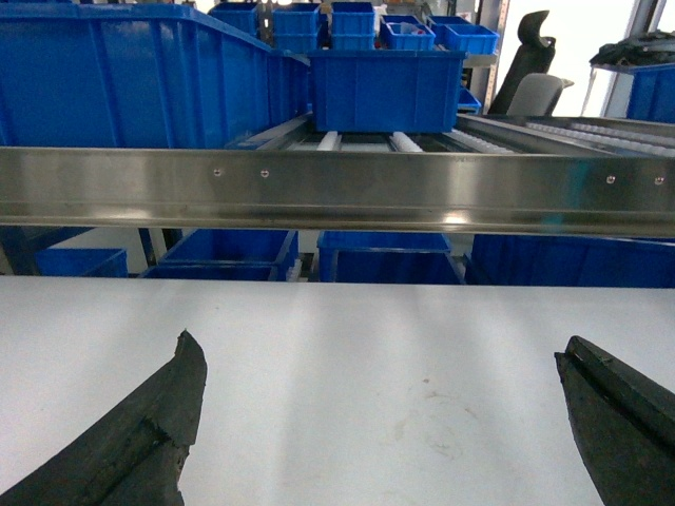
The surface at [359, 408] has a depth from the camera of 40.4 cm.
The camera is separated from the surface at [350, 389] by 42.4 cm.
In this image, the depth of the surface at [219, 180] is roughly 50.7 cm.
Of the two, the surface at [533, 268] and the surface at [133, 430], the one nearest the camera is the surface at [133, 430].
